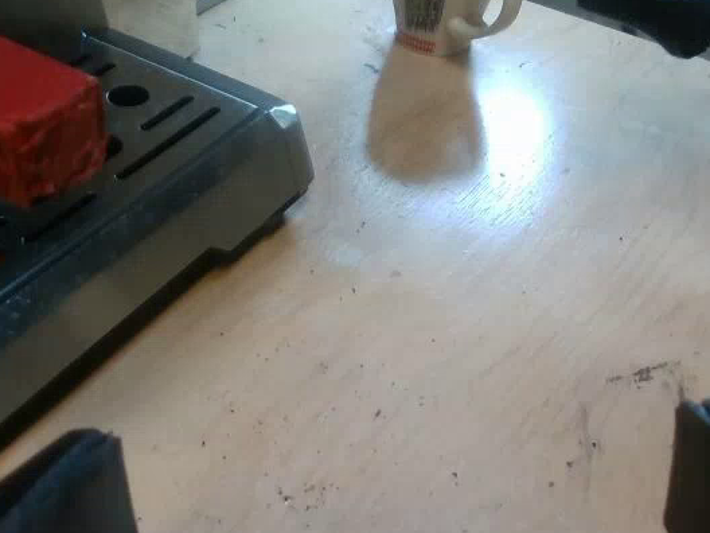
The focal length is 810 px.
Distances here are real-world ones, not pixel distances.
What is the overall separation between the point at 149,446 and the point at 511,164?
251 millimetres

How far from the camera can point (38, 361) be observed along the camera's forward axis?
0.287 meters

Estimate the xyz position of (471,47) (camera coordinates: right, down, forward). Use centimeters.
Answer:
(7.7, -14.4, 54.4)

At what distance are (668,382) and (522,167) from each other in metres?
0.154

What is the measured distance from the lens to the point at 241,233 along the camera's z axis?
1.212 feet

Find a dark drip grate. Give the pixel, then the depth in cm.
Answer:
(159, 124), 36.3 cm

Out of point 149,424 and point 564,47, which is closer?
point 149,424

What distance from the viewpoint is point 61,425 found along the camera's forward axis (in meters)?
0.308

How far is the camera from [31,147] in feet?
0.422

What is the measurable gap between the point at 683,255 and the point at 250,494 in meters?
0.244

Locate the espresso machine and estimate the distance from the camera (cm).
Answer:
(199, 218), 34.1 cm

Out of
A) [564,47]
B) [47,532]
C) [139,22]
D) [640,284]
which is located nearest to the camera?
[47,532]

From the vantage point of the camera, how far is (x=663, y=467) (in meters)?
0.309

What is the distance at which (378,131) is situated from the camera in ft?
1.529

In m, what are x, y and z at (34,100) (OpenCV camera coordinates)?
(-0.050, -0.026, 0.131)

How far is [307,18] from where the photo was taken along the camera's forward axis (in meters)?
0.559

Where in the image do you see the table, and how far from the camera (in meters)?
(468, 353), 0.346 meters

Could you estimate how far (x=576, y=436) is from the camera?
12.50 inches

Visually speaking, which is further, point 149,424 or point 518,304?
point 518,304

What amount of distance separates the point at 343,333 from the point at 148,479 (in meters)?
0.102
